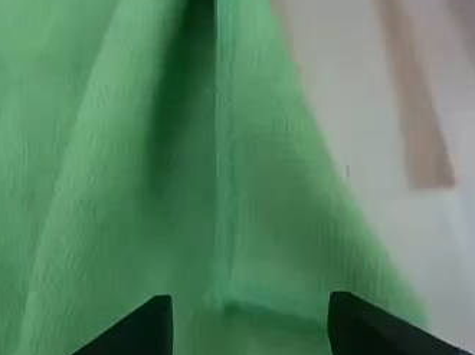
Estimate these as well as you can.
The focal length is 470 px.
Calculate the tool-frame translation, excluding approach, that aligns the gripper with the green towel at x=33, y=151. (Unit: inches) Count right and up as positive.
[-2.6, 1.1]
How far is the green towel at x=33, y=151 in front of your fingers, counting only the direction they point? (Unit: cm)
5.3
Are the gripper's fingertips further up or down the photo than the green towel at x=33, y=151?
down
